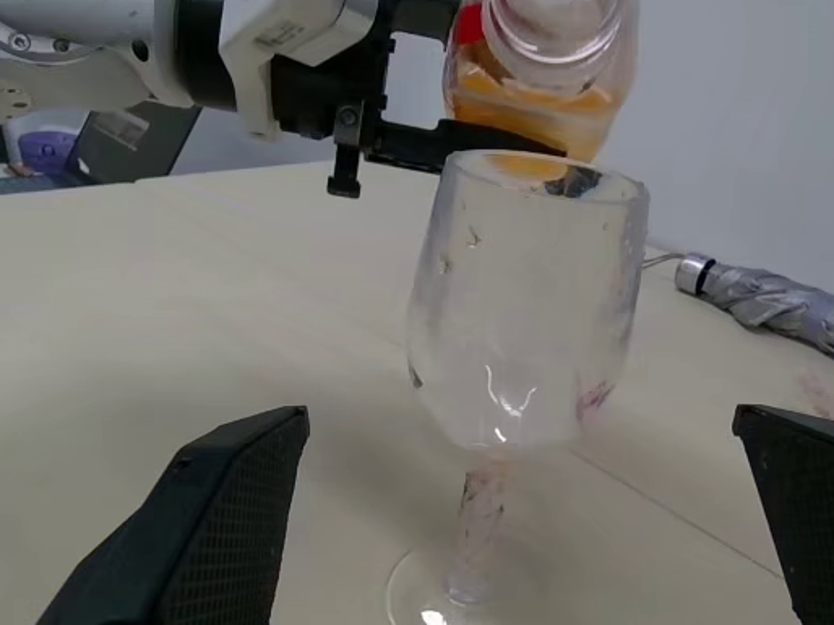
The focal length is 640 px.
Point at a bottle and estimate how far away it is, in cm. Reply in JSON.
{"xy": [539, 65], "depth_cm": 18.9}
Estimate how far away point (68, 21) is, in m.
0.198
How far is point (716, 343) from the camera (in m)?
0.506
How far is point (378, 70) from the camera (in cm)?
20.4
